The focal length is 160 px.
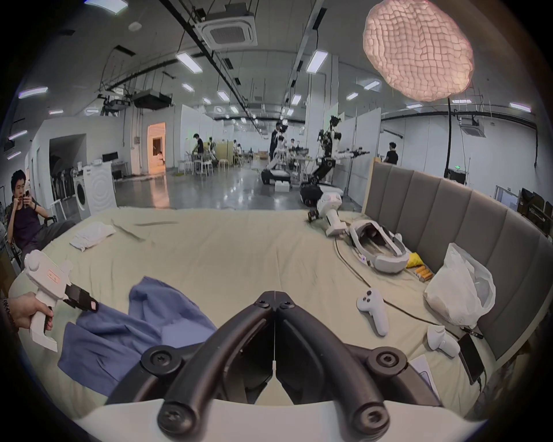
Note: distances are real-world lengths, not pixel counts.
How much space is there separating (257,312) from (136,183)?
20.065 feet

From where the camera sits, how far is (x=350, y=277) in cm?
44.4

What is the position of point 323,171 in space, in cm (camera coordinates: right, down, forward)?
(75.6, -80.1, 247.8)

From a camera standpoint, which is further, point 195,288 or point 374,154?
point 374,154

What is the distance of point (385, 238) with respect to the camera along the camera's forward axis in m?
0.509

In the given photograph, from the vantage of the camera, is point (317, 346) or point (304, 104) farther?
point (304, 104)

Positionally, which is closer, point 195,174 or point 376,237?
point 376,237

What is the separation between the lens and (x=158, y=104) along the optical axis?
14.140 ft

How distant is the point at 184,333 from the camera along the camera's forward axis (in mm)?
243

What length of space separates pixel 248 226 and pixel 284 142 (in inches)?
135.23

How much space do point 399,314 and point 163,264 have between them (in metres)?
0.693

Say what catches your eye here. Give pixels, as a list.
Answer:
- grey headboard (448,228)

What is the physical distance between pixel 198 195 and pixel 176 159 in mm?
4330

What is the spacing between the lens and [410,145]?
5.202 meters

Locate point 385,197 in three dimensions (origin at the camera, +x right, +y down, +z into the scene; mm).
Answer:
(591, -127, 756)

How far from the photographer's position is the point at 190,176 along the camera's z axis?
467.1cm

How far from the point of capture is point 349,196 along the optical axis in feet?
10.531

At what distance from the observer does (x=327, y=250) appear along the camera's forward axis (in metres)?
0.583
